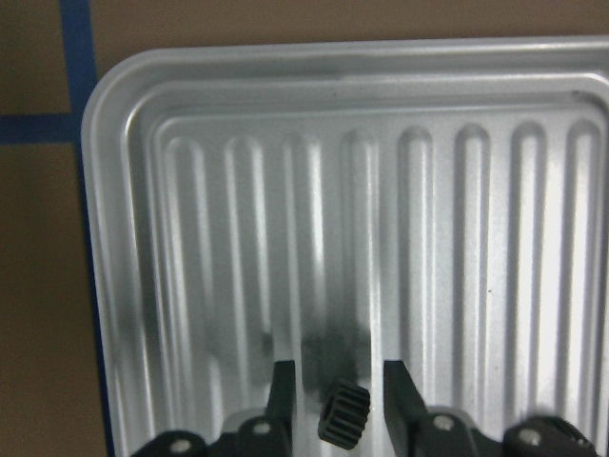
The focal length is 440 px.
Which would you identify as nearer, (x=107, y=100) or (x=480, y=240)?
(x=107, y=100)

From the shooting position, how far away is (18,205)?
15.4cm

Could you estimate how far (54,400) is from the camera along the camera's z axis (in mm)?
164

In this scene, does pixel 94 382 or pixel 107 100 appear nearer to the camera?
pixel 107 100

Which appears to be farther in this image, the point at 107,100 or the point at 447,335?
the point at 447,335

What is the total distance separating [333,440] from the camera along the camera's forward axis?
15.2 centimetres

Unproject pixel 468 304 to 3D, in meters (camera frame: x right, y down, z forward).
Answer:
(0.059, 0.029, 0.163)

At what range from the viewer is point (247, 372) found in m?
0.163

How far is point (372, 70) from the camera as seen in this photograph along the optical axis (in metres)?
0.149

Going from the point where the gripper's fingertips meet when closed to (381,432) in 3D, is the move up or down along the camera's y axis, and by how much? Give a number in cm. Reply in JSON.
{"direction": "down", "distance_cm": 1.9}

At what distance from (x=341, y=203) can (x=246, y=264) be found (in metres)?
0.040

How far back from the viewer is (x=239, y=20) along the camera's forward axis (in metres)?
0.149

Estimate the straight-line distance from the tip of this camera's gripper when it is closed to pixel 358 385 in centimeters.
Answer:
0.9

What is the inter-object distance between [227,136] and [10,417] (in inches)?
5.26

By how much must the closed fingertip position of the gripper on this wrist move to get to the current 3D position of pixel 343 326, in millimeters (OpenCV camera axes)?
(2, -23, 3)

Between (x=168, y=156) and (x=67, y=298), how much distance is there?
2.52 inches

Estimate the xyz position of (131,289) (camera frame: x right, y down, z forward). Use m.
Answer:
(-0.063, 0.023, 0.155)

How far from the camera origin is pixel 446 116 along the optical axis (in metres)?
0.154

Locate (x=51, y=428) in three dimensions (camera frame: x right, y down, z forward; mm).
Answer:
(-98, 77, 165)

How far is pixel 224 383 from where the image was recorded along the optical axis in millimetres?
163

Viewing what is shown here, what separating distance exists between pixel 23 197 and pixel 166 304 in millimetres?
62

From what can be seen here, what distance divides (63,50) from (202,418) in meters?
0.139

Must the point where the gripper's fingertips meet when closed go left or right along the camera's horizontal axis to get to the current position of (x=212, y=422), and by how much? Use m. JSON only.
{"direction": "left", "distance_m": 0.047}

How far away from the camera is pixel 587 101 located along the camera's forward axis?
0.156 m

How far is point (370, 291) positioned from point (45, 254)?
4.62 inches
